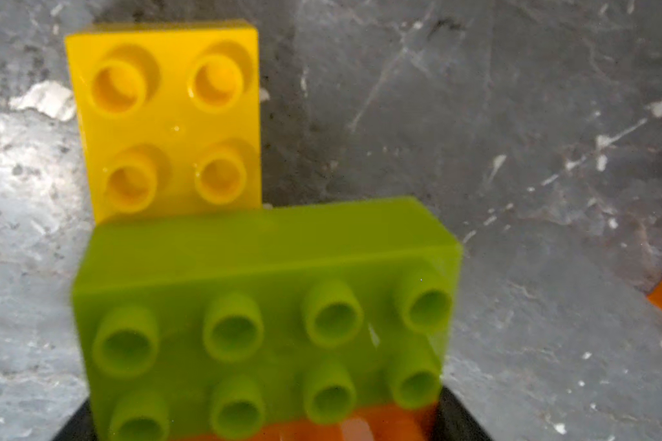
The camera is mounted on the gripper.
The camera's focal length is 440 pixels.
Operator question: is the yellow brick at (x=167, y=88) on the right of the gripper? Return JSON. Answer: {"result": false}
